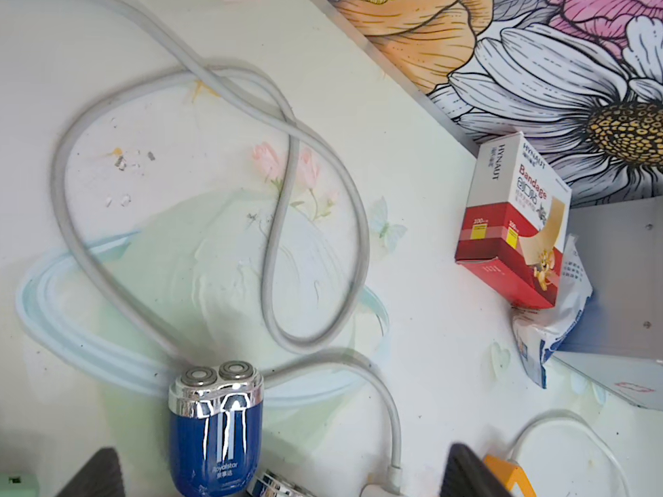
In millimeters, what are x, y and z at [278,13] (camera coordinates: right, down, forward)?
(-44, -178, 353)

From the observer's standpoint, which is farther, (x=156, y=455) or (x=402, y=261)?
(x=402, y=261)

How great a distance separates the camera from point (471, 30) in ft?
1.319

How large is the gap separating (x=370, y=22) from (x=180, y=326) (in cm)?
31.2

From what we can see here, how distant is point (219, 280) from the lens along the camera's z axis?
30.7 centimetres

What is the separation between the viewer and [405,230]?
425mm

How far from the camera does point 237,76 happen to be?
0.319m

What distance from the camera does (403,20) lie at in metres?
0.412

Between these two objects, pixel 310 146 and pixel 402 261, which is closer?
pixel 310 146

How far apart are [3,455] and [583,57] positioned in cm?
48.3

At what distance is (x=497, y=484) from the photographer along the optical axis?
0.087m

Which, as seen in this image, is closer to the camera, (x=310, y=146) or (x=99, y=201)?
(x=99, y=201)

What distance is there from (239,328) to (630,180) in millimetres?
447

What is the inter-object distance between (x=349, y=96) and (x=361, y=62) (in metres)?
0.038

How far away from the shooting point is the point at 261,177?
333 mm

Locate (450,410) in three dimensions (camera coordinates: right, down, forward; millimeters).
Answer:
(106, 138, 445)

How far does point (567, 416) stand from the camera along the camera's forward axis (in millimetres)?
571

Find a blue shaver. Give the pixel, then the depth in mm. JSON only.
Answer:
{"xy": [216, 436], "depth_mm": 258}
